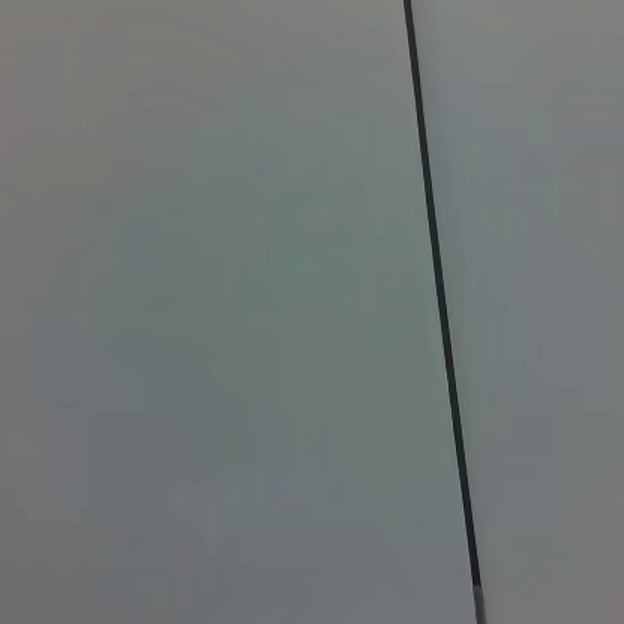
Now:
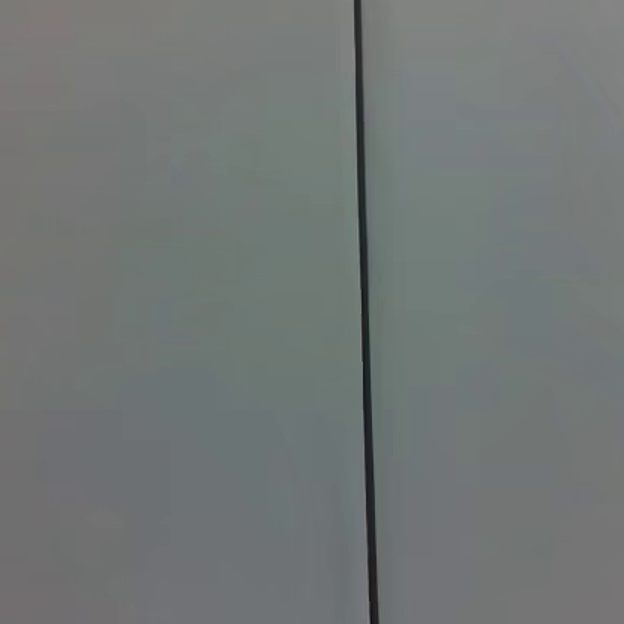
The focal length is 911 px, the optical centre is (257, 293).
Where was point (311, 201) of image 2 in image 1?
[362, 10]
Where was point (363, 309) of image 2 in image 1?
[418, 105]
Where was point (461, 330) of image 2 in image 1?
[508, 114]
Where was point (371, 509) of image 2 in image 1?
[438, 278]
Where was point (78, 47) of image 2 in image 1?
out of view
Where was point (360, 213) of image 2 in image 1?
[408, 17]
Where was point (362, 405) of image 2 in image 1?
[423, 190]
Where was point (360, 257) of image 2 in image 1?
[411, 57]
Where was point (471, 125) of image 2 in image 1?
out of view
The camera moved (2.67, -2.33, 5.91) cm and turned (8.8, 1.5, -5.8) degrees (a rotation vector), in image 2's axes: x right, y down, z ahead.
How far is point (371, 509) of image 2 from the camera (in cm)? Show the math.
Match in image 1: (438, 278)
Lens distortion: small
Without the rotation = (438, 278) rotated by (-8.8, -1.5, 5.8) degrees = (409, 436)
Shift in y = 436 - 509 = -73 px
Pixels from centre = 436 - 293 = 143 px
Depth = (focal length · move down - pixels from centre · move ahead) / shift = (911 · (-2.33) - 143 · 5.91) / (-73) = (-2122.63 - 845.13) / (-73) = -2967.76 / (-73) = 40.7 cm
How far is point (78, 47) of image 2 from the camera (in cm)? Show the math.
Match in image 1: out of view, so can't triangulate
Estimated depth ≈ 44.6 cm
